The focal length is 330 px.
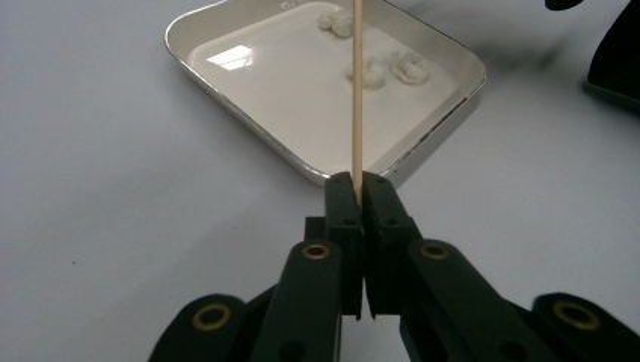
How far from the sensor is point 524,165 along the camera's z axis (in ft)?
0.610

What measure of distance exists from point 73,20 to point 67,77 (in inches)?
2.17

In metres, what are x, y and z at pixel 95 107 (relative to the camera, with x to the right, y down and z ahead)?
(-0.114, -0.037, 0.165)

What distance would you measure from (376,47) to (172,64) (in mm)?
133

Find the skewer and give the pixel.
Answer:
[356, 91]

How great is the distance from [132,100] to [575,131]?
0.876 feet

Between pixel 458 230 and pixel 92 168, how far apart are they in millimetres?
170

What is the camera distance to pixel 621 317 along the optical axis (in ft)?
0.461

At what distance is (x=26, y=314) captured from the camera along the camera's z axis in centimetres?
11.0

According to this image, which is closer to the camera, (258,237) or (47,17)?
(258,237)

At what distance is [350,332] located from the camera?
4.79 inches

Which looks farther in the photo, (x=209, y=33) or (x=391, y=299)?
(x=209, y=33)

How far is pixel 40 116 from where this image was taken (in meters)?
0.157

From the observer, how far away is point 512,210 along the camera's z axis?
166 millimetres

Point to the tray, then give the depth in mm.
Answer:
[249, 119], 150 mm

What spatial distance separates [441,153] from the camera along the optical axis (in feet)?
0.596

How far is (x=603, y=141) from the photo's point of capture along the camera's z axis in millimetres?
208

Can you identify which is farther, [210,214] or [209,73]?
[209,73]

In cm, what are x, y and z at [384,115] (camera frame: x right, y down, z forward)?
(3.7, -3.8, 18.9)
